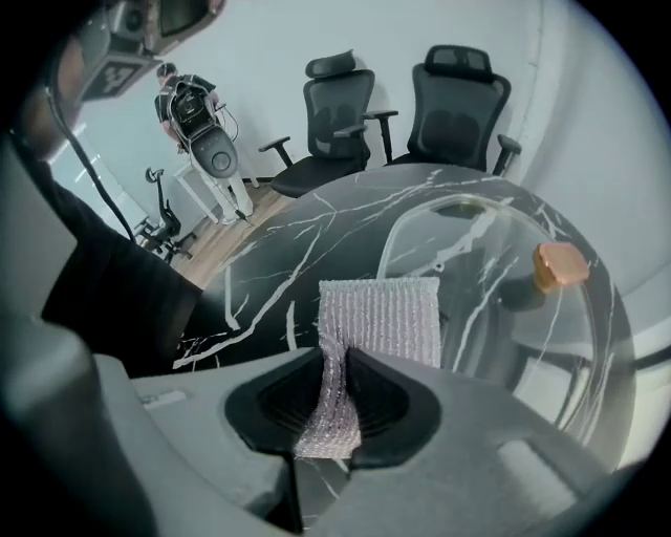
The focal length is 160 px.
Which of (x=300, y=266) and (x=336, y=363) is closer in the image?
(x=336, y=363)

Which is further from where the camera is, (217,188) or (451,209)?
(217,188)

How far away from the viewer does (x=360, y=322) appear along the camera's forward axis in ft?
0.37

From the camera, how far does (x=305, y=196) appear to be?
257 millimetres

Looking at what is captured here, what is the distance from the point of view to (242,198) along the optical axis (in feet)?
4.84

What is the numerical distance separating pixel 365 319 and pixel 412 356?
0.05 meters

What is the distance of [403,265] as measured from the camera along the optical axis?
15.6cm

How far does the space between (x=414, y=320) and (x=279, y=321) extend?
12.3 cm

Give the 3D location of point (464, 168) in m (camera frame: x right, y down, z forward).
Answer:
(0.276, -0.219, 0.250)

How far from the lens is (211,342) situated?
0.473 ft

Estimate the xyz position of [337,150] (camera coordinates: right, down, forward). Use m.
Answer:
(-0.004, -0.849, 0.970)

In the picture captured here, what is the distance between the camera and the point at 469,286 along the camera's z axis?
0.13 metres

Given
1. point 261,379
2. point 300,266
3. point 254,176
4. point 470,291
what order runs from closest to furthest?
point 261,379
point 470,291
point 300,266
point 254,176

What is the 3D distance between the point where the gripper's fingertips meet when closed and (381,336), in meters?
0.04

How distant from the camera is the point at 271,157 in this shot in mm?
1602

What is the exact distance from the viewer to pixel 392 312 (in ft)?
0.37

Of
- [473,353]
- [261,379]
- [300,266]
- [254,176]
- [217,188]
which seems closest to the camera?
[261,379]

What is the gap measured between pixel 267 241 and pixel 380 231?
0.15m

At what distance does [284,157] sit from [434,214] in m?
1.16

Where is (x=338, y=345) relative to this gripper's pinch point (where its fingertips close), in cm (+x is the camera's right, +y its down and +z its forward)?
(0.7, 0.3, 0.2)

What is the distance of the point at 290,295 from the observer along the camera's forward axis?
161mm

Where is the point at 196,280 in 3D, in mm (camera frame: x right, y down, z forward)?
(-1411, 115, 1264)

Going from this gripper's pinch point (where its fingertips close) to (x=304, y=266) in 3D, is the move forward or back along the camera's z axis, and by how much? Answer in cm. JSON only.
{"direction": "forward", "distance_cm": 7.1}

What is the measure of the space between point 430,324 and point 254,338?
162mm

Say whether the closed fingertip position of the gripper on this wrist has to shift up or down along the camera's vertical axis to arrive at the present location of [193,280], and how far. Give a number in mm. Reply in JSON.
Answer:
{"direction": "down", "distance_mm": 64}

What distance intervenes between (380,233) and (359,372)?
0.15 metres

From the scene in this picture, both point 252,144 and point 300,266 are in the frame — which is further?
point 252,144
